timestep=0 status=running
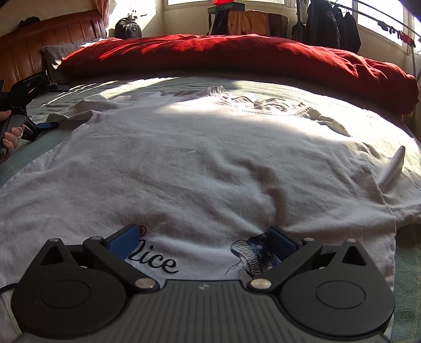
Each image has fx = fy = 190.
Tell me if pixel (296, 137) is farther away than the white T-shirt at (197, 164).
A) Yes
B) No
A

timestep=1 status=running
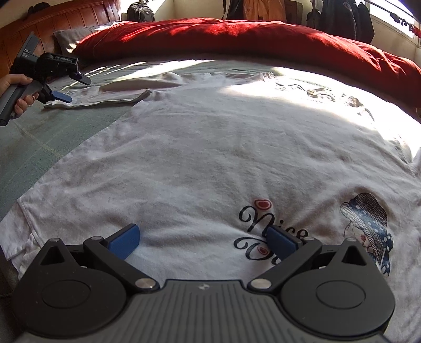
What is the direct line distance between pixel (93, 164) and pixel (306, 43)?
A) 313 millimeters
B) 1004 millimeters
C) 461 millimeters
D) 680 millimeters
D

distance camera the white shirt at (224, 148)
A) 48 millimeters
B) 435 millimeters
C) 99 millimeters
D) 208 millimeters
D

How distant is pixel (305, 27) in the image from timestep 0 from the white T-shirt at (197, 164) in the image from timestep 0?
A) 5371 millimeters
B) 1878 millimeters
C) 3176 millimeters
B

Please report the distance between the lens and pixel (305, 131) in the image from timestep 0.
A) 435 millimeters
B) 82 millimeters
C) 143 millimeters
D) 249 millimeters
D

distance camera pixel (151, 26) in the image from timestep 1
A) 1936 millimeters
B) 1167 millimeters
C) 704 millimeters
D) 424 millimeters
C

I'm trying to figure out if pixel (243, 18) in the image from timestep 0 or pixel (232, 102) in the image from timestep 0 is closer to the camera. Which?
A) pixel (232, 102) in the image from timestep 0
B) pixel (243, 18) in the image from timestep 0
A

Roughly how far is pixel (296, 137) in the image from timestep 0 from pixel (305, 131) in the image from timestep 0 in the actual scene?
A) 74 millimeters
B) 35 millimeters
B

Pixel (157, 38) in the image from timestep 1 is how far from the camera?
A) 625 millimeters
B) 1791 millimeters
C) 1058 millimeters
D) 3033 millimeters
A

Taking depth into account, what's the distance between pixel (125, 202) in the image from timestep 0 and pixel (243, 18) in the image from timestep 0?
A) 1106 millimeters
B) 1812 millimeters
B

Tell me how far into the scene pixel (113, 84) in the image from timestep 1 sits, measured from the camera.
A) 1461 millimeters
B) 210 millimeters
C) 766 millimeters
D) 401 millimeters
D

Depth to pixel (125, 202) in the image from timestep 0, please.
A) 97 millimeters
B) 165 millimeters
B

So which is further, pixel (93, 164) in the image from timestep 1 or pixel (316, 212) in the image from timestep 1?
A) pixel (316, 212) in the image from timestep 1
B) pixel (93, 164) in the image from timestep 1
B

